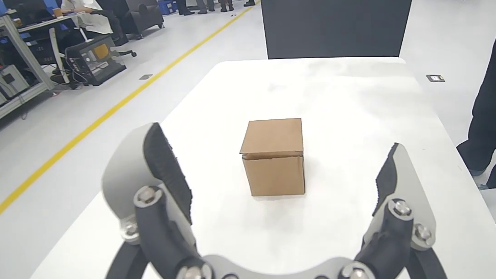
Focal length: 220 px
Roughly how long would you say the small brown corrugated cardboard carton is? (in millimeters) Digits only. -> 111
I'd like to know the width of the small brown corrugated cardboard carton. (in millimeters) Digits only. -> 77
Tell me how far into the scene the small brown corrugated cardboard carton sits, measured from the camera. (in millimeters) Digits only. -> 276
